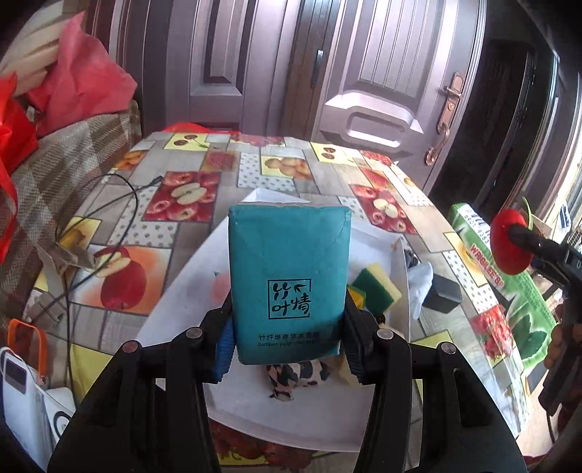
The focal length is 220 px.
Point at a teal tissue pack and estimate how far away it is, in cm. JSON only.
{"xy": [287, 276], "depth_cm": 8.7}
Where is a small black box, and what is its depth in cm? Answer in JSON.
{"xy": [442, 293], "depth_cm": 26.7}
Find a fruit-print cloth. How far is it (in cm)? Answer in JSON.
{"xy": [203, 174], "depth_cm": 42.8}
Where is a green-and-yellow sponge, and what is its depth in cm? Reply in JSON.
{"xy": [376, 287], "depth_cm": 25.2}
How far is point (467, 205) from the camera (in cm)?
64.4
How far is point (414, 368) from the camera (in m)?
0.062
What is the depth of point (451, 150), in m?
1.573
